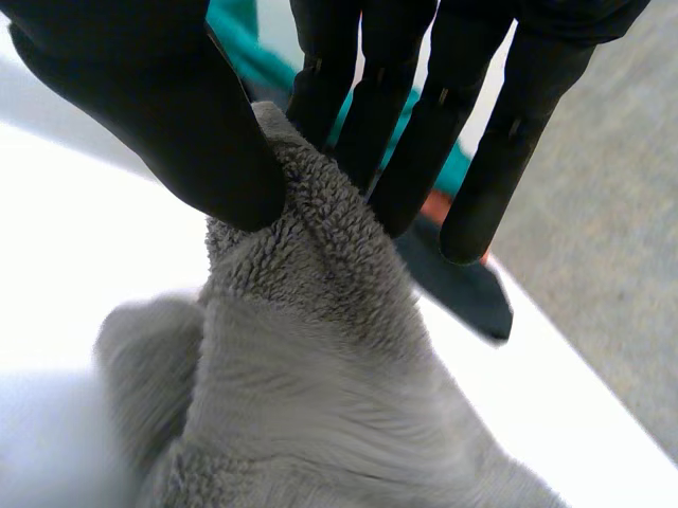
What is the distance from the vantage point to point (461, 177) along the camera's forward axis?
0.48 metres

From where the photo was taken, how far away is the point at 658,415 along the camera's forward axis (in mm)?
524

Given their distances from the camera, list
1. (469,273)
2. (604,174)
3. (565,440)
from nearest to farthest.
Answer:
1. (565,440)
2. (469,273)
3. (604,174)

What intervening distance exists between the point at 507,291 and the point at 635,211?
0.22 meters

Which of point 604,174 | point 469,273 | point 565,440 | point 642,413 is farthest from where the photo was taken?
point 604,174

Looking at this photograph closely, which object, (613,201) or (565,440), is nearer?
(565,440)

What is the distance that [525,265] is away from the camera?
71.6 cm

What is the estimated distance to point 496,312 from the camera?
15.47 inches

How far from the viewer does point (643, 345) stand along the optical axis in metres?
0.56

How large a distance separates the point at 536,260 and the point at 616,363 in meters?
0.20

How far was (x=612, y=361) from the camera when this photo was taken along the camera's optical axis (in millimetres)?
577

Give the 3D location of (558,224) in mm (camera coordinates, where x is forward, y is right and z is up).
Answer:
(691, 372, 43)

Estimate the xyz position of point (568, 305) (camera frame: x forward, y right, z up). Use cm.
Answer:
(64.3, 36.1, -8.5)

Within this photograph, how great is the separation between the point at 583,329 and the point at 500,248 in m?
0.20

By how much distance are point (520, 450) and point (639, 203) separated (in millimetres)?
505

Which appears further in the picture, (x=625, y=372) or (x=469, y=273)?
(x=625, y=372)

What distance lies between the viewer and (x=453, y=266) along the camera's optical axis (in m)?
0.43

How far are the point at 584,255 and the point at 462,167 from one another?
0.978ft

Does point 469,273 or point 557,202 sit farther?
point 557,202

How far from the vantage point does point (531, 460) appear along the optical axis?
27.6 centimetres

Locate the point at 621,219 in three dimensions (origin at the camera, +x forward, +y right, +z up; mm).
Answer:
(622, 430, 47)

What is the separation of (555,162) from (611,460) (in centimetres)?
51.8

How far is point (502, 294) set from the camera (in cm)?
40.9
